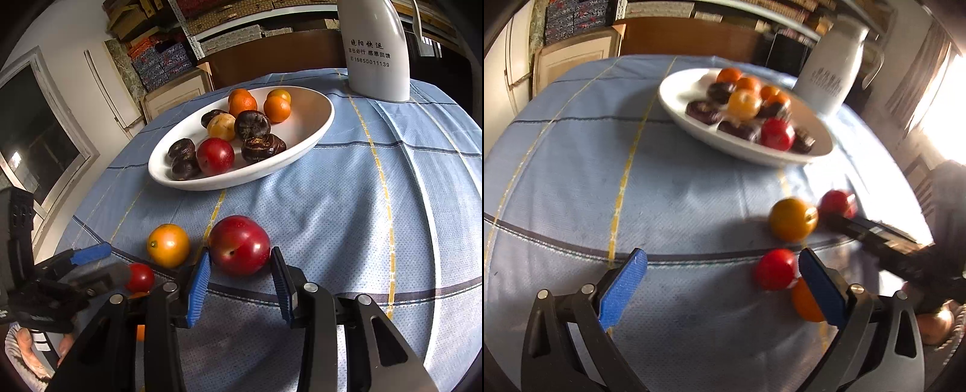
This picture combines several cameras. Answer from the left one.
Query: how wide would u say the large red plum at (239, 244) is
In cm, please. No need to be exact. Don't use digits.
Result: Four centimetres.
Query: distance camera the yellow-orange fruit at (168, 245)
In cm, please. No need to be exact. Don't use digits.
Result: Thirteen centimetres.
